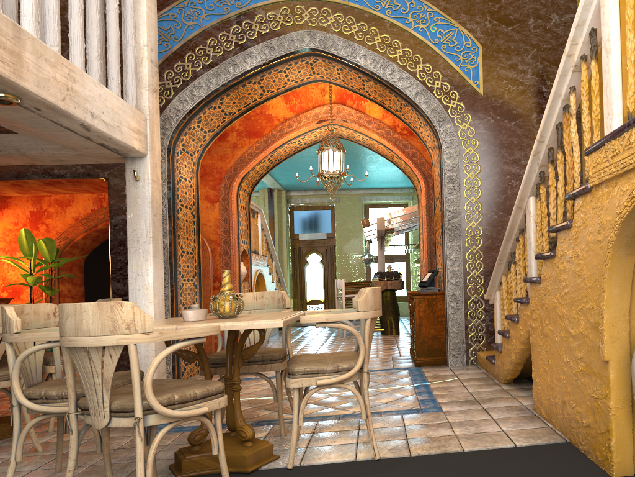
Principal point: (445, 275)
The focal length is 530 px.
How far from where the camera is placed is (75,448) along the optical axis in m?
2.82

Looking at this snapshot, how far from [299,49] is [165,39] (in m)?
1.70

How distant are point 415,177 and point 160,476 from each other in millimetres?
8194

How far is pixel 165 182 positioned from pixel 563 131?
527cm

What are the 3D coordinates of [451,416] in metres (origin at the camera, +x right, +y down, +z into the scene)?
(0.08, 1.23, 4.63)

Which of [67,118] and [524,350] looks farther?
[524,350]

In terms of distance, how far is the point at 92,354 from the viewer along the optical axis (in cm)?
261

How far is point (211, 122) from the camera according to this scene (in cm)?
758

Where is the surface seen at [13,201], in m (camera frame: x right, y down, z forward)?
(-7.88, -1.36, 9.61)

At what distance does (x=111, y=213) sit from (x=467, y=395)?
5200mm

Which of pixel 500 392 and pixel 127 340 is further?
pixel 500 392

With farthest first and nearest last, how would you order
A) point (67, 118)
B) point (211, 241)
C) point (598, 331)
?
point (211, 241), point (67, 118), point (598, 331)

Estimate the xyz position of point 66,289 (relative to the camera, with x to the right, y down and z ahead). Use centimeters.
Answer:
(-709, 24, 990)

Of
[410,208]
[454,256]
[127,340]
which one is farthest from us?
[410,208]

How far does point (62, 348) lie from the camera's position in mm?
2786

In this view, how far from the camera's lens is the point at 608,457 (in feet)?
10.3

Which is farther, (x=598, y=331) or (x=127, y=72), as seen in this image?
(x=127, y=72)

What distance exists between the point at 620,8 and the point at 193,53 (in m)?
5.46

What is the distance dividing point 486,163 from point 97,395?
5.75 metres

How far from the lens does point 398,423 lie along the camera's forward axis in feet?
14.7

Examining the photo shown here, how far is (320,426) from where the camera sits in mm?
4510

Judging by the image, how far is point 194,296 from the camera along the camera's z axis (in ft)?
25.2

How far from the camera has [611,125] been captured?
123 inches
